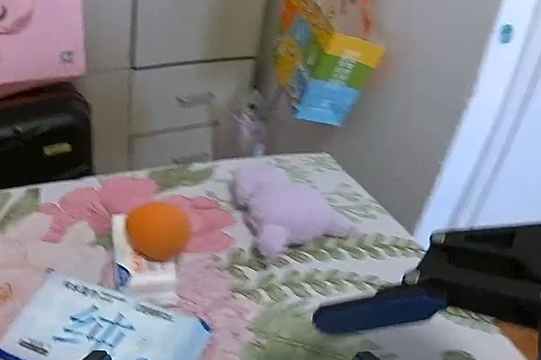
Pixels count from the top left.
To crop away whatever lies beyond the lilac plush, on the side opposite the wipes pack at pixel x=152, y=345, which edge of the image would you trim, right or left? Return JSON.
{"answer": "right"}
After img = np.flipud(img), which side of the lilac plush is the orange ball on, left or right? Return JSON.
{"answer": "left"}
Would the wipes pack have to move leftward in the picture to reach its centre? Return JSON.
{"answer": "no"}
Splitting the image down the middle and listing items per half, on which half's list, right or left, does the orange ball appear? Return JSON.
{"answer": "left"}
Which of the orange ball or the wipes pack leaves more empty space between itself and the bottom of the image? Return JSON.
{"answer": "the orange ball"}
